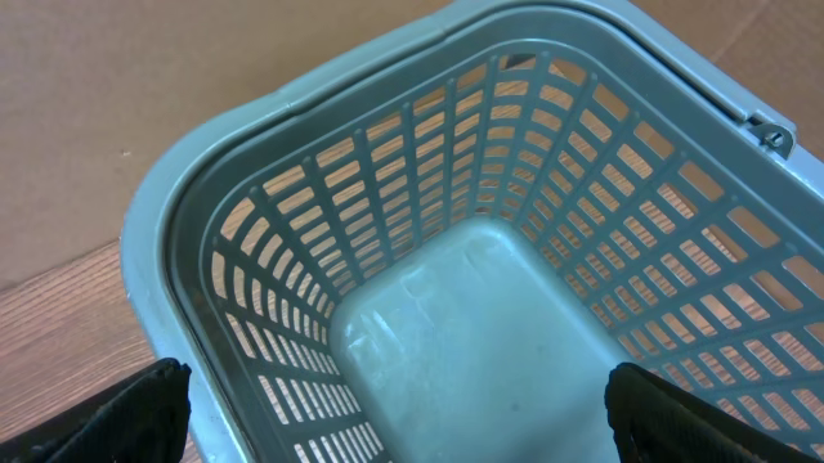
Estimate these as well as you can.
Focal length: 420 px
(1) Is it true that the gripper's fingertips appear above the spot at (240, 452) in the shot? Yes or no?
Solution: Yes.
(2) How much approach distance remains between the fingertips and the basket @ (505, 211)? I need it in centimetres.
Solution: 34.1 cm.
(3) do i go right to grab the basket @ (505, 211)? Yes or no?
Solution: Yes.
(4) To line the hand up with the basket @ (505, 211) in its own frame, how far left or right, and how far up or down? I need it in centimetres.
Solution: Right 10.1 cm and down 9.6 cm.
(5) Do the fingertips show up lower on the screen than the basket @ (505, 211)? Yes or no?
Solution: Yes.
